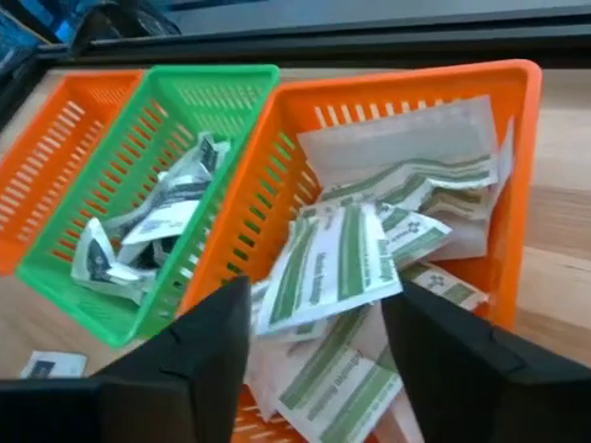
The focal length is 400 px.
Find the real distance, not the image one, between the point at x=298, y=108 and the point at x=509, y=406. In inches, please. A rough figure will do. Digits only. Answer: 6
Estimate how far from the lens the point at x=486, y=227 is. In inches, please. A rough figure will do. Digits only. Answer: 6
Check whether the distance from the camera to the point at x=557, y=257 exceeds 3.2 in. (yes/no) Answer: Yes
